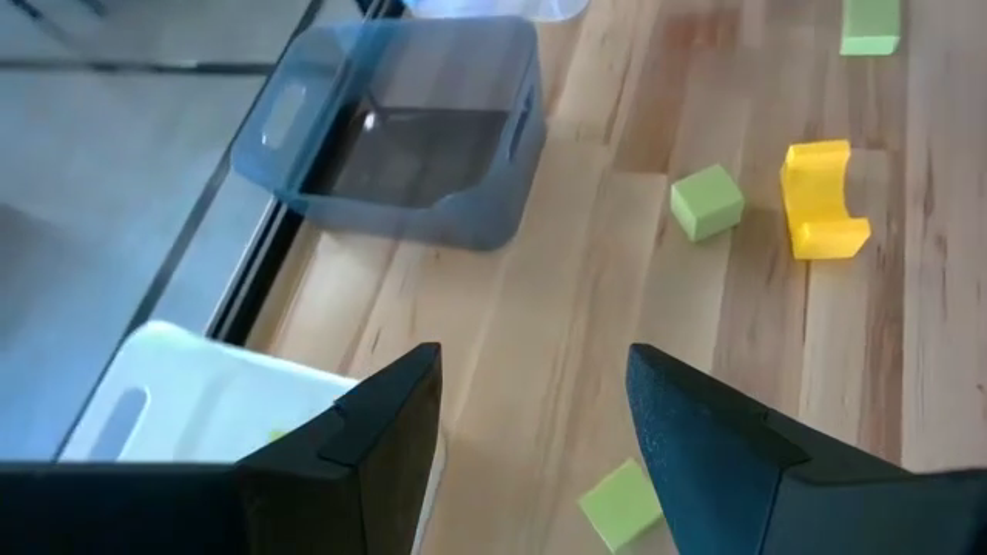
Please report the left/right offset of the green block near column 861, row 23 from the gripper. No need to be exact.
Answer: 23 cm to the right
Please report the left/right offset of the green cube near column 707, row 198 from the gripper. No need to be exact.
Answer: 11 cm to the right
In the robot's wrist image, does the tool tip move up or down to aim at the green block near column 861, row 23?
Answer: up
